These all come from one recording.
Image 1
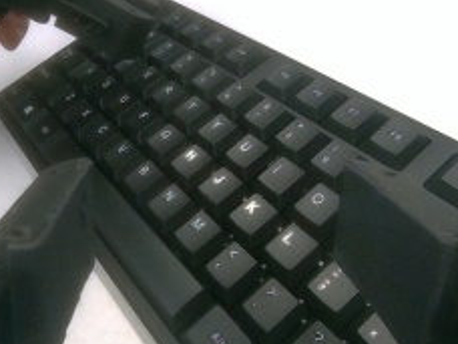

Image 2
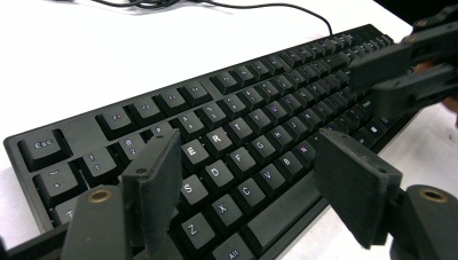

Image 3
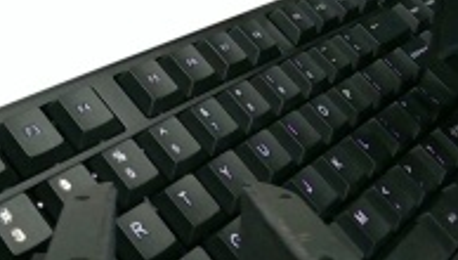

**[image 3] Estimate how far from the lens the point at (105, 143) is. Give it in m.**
0.15 m

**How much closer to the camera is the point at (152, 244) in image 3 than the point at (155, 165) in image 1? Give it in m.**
0.05 m

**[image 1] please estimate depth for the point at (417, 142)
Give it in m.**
0.17 m

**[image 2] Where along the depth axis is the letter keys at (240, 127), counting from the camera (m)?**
0.17 m

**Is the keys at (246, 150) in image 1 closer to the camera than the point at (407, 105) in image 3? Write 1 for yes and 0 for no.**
1

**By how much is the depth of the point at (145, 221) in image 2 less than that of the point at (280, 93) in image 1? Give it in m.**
0.14 m

